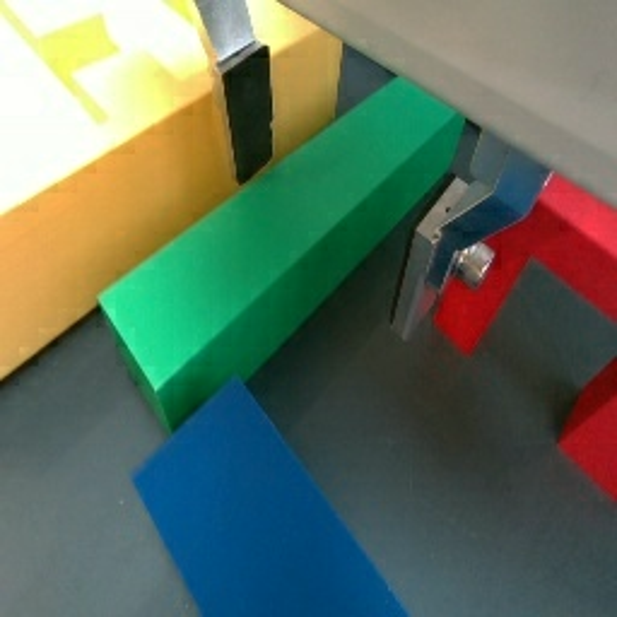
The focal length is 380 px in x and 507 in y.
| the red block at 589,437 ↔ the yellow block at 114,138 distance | 0.199 m. |
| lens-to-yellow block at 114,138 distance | 0.140 m. |
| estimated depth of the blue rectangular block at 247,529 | 0.097 m. |
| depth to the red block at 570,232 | 0.117 m. |
